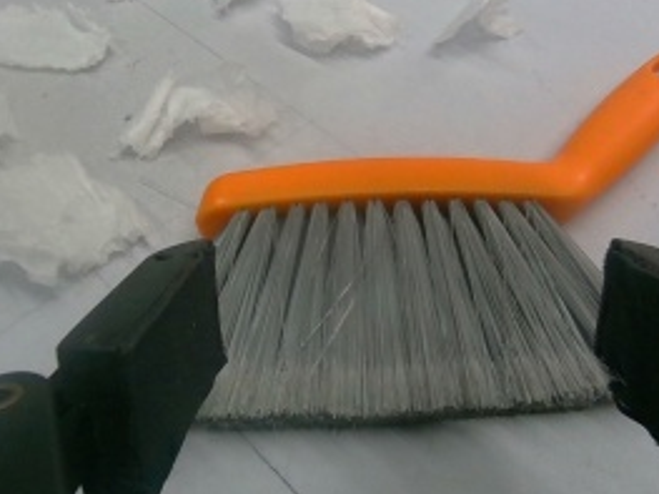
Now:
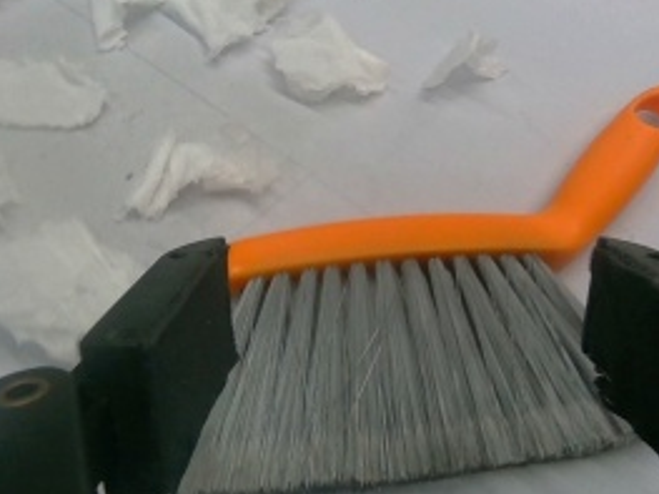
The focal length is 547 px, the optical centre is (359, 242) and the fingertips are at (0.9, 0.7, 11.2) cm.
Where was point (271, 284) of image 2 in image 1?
[257, 218]
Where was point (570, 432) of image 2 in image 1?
[560, 379]
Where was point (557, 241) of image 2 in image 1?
[562, 190]
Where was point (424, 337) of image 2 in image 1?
[412, 276]
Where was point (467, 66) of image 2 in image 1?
[478, 22]
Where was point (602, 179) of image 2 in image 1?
[614, 131]
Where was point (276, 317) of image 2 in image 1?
[260, 248]
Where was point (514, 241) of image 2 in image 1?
[515, 188]
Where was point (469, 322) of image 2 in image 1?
[461, 264]
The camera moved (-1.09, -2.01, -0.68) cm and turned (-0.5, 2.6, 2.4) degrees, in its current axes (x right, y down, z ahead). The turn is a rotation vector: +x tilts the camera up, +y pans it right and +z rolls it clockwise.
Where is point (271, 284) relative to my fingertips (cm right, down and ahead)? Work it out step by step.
Same point in image 1: (257, 218)
Lens distortion: small
With the camera's turn undone = (257, 218) rotated by (0.5, -2.6, -2.4) degrees = (230, 218)
Parallax in y = 218 - 284 = -66 px
Pixels from centre = 218 - 242 = -24 px
Depth = (focal length · move down - pixels from centre · move ahead) / parallax = (547 · (-2.01) - (-24) · (-0.68)) / (-66) = (-1099.47 - 16.32) / (-66) = -1115.79 / (-66) = 16.9 cm
Right of the camera = (x - centre x) · depth / focal length = (271 - 359) · 16.9 / 547 = -2.7 cm
Down from the camera = (y - centre y) · depth / focal length = (284 - 242) · 16.9 / 547 = 1.3 cm
From the fingertips = (right, down, depth) - fingertips = (-2.7, 1.3, 16.9) - (0.9, 0.7, 11.2) = (-3.6, 0.6, 5.7) cm
Between the fingers? no
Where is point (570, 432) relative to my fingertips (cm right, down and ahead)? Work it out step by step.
Same point in image 1: (560, 379)
Lens distortion: small
With the camera's turn undone = (560, 379) rotated by (0.5, -2.6, -2.4) degrees = (537, 364)
Parallax in y = 364 - 432 = -68 px
Pixels from centre = 364 - 242 = 122 px
Depth = (focal length · move down - pixels from centre · move ahead) / parallax = (547 · (-2.01) - 122 · (-0.68)) / (-68) = (-1099.47 - (-82.96)) / (-68) = -1016.51 / (-68) = 14.9 cm
Right of the camera = (x - centre x) · depth / focal length = (570 - 359) · 14.9 / 547 = 5.7 cm
Down from the camera = (y - centre y) · depth / focal length = (432 - 242) · 14.9 / 547 = 5.2 cm
From the fingertips = (right, down, depth) - fingertips = (5.7, 5.2, 14.9) - (0.9, 0.7, 11.2) = (4.8, 4.5, 3.7) cm
Between the fingers? no
